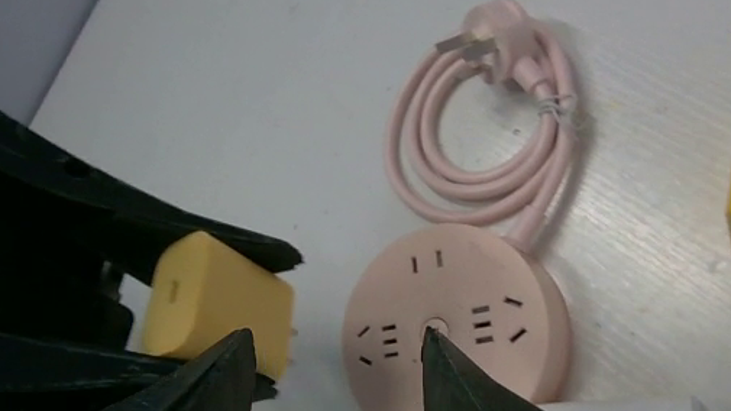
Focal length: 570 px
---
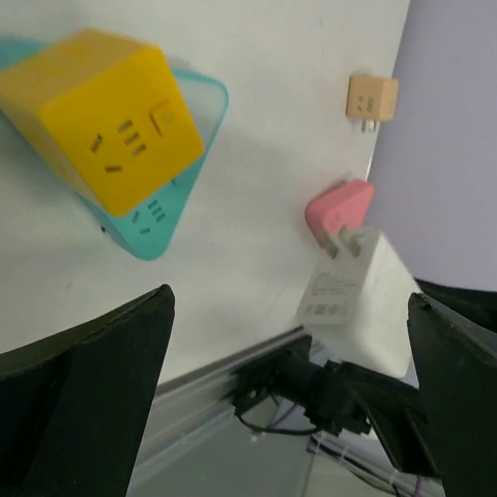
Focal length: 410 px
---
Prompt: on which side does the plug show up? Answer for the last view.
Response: right

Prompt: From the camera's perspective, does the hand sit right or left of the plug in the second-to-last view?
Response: left

